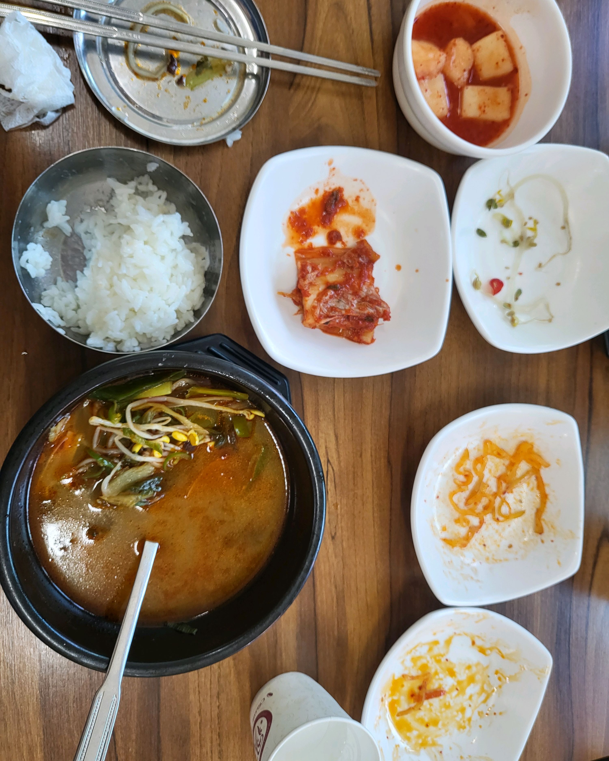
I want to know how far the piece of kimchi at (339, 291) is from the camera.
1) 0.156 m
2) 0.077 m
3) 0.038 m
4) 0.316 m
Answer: 4)
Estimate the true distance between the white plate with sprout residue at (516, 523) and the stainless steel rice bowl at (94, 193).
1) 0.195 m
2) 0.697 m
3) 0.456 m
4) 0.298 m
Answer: 4)
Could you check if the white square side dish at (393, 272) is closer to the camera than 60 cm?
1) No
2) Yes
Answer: 2)
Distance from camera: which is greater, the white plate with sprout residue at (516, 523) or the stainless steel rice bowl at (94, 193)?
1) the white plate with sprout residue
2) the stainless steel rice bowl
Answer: 1)
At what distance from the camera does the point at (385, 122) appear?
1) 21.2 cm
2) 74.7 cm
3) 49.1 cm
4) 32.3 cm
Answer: 4)
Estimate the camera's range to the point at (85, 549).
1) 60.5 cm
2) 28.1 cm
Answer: 2)
